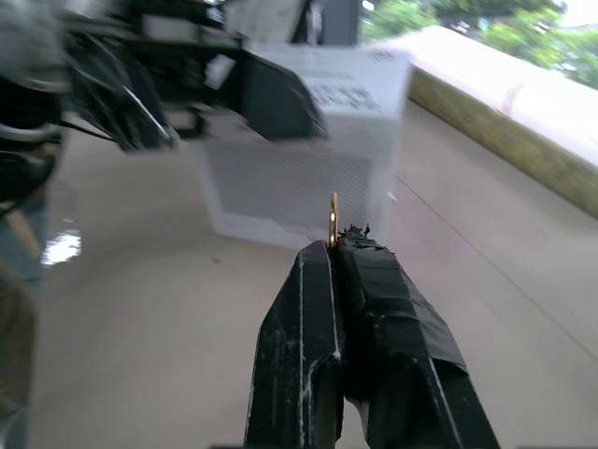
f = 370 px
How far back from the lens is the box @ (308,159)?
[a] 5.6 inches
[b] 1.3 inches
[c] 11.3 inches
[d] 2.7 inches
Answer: c
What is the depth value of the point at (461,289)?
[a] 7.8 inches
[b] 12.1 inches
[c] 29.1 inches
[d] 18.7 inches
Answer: b
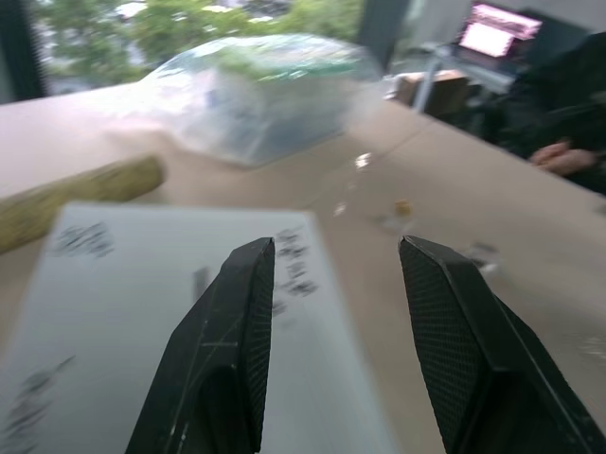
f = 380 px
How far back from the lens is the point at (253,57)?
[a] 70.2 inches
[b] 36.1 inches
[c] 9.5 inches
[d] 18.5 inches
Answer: d
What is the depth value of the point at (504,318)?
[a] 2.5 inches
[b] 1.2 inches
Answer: a
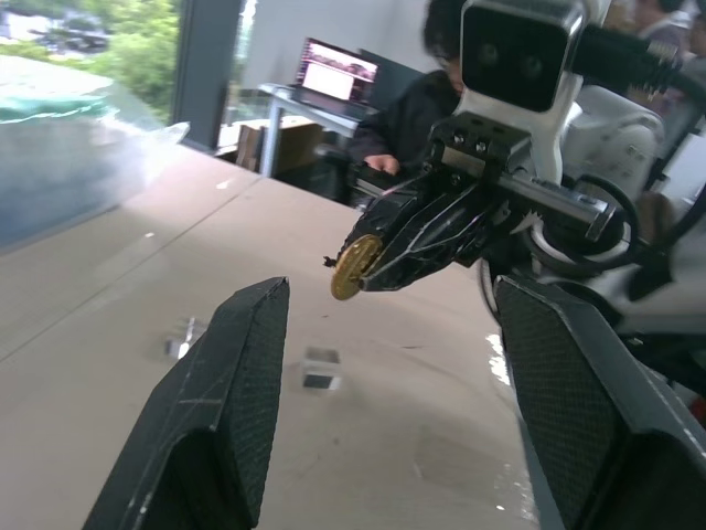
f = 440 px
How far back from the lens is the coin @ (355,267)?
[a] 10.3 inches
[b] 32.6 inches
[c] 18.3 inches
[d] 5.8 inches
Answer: d
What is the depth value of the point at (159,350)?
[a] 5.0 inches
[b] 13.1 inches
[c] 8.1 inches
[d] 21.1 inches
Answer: b
